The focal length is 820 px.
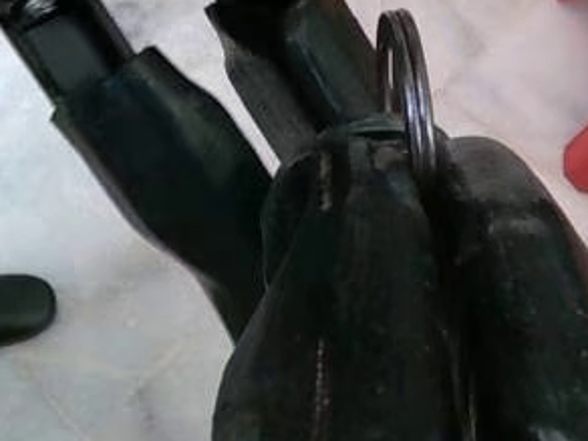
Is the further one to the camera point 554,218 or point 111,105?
point 111,105

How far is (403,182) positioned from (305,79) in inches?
2.50

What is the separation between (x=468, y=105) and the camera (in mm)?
969

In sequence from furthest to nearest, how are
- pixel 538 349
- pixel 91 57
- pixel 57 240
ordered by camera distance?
1. pixel 57 240
2. pixel 91 57
3. pixel 538 349

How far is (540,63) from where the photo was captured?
1.004m

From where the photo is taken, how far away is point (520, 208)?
7.0 cm

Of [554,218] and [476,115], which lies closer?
[554,218]

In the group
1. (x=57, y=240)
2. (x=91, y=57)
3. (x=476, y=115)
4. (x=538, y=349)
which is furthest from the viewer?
(x=476, y=115)

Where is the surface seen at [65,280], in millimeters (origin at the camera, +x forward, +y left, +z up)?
(841, 221, -56)

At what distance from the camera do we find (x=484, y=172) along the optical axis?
7.7 cm

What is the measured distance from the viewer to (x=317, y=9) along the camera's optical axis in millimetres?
134

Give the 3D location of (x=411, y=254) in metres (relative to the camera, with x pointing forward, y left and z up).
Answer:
(0.067, -0.010, -0.003)

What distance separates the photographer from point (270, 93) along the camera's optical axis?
0.142 meters

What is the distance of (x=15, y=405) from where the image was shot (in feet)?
2.629

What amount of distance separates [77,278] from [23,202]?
9.8 centimetres

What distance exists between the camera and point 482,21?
3.319ft

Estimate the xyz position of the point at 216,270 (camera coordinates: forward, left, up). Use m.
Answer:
(0.121, 0.011, -0.007)

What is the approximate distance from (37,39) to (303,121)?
0.045 metres

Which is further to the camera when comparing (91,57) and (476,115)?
(476,115)

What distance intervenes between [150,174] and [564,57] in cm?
98.9

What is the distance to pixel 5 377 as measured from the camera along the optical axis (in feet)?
2.650

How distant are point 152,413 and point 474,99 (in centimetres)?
50.8

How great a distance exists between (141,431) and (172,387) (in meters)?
0.046
